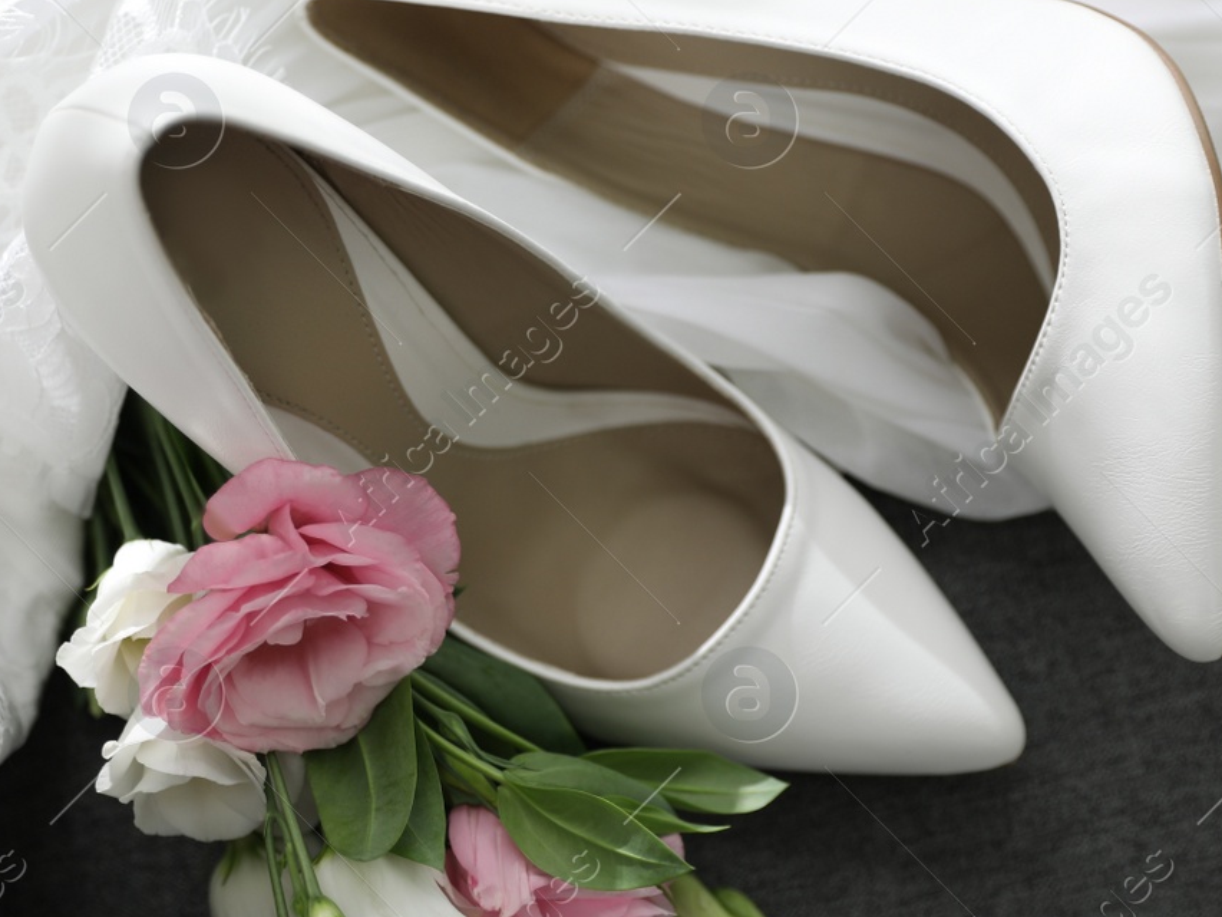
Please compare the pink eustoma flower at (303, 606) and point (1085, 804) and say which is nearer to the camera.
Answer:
pink eustoma flower at (303, 606)
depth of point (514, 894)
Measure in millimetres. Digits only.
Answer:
295
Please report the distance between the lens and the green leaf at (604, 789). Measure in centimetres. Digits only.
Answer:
30.6
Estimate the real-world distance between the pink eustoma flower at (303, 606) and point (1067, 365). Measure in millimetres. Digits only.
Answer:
161
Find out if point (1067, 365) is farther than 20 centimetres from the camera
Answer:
Yep.
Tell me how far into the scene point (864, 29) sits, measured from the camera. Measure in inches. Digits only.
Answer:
13.1
